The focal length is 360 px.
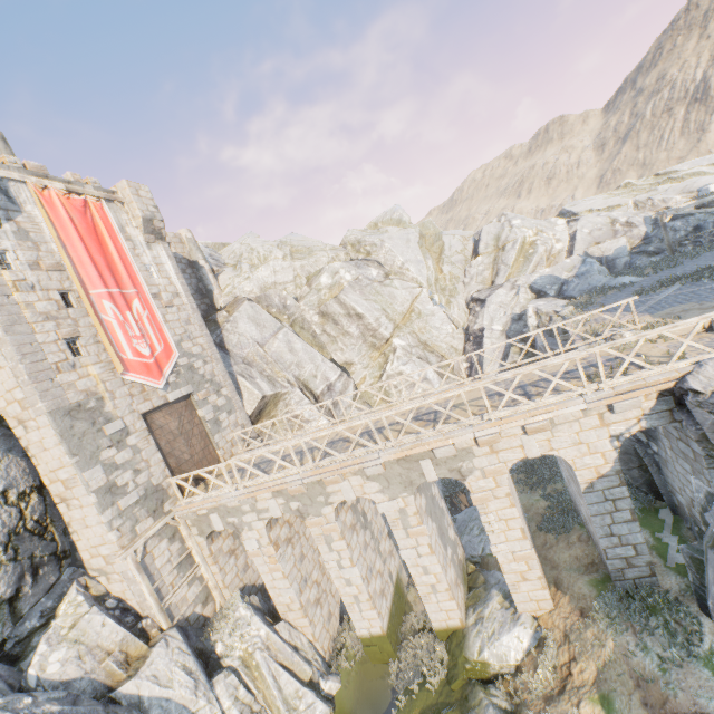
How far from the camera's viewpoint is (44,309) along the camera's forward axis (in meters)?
12.6

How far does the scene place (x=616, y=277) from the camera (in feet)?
72.9

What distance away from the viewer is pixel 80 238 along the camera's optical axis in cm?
1440

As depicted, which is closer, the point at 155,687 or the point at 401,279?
the point at 155,687

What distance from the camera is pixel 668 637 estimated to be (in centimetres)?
908

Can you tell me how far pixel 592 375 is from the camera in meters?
10.5

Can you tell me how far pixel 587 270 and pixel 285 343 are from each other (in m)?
21.3

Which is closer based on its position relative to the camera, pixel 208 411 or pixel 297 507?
pixel 297 507

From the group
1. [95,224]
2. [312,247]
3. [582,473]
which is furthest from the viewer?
[312,247]

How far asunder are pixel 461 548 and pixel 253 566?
9.48m

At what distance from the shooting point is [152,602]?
488 inches

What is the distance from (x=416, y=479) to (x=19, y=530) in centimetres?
1250

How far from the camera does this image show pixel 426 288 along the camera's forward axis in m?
29.0

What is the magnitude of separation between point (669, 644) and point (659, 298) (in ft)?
42.9

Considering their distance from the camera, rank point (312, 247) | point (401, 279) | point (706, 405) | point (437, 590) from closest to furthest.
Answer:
1. point (706, 405)
2. point (437, 590)
3. point (401, 279)
4. point (312, 247)

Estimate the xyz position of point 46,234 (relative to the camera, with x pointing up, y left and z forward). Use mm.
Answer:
(4630, 11776, 13531)

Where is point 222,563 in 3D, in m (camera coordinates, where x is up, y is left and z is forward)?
(-8.71, 5.66, 15.03)

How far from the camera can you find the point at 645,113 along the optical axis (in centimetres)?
7406

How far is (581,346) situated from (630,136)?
91664 millimetres

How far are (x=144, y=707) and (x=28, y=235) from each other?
15.9m

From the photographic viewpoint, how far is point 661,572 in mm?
10820

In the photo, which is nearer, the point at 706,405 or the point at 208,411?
the point at 706,405

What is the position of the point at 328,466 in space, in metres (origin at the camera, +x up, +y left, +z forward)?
(-3.68, 0.95, 11.95)
